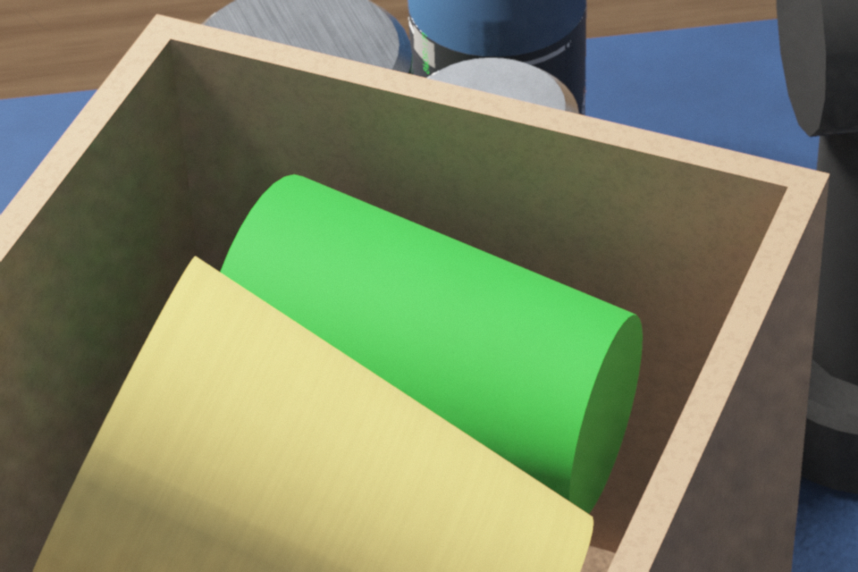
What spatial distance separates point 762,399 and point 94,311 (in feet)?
0.633

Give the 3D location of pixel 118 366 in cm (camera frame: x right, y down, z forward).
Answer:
(-9.1, 2.4, 77.9)

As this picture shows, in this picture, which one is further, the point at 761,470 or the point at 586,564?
the point at 586,564

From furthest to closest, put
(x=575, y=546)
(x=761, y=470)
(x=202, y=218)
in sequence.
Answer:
(x=202, y=218) → (x=761, y=470) → (x=575, y=546)

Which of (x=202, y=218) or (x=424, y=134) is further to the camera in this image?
(x=202, y=218)

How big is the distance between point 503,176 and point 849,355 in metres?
0.151

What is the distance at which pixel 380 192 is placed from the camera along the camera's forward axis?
0.764m

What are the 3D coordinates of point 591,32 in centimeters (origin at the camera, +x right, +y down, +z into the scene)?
(8.6, -13.5, 141.3)

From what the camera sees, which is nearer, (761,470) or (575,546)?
(575,546)

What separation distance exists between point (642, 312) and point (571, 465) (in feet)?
0.292

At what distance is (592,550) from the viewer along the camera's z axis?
0.832 metres

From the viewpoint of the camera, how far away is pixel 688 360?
0.760 m

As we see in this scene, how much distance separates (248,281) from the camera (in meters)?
0.691

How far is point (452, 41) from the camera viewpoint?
0.875 metres

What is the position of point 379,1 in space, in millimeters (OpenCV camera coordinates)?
(-26, -148, 1381)

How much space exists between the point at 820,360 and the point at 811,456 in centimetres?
3.0

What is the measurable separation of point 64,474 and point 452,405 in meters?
0.139

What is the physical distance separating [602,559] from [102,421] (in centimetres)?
16.5

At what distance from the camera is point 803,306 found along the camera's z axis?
0.717 meters

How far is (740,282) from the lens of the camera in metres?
0.732

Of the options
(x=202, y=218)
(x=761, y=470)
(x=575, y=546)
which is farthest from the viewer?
(x=202, y=218)

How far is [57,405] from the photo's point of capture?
29.36 inches

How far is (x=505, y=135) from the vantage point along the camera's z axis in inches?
28.73
